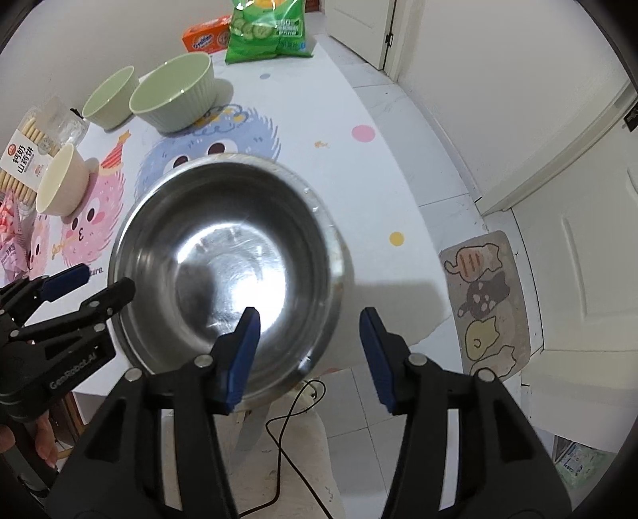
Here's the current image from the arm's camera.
<question>Ranking the cat mat at pixel column 485, row 302 and the steel bowl at pixel column 231, row 263 by distance from the camera, which comes out farther?</question>
<answer>The cat mat</answer>
<question>Guess how far the surface at column 246, row 64 is from the lens.</question>
<answer>27.2cm</answer>
<question>Does the surface at column 156, row 288 appear deeper in the image than the surface at column 495, row 333? True or false?</question>
<answer>False</answer>
<question>Is the surface at column 240, row 310 less than 40cm from the camera? True or false?</question>
<answer>True</answer>
<question>Where along the depth axis is the surface at column 253, row 335, counting from the camera?</question>
<answer>10.0cm</answer>
<question>What's the 3D distance the steel bowl at pixel column 231, row 263 to the cat mat at pixel column 485, row 302?</question>
<answer>102.8cm</answer>
<question>How much distance lies between the surface at column 133, row 312 and the surface at column 495, row 333, point to point?</question>
<answer>115.5cm</answer>
<question>Could you tell me how far apart the surface at column 240, row 310 and the surface at column 390, row 270 really are?</question>
<answer>12.4cm</answer>
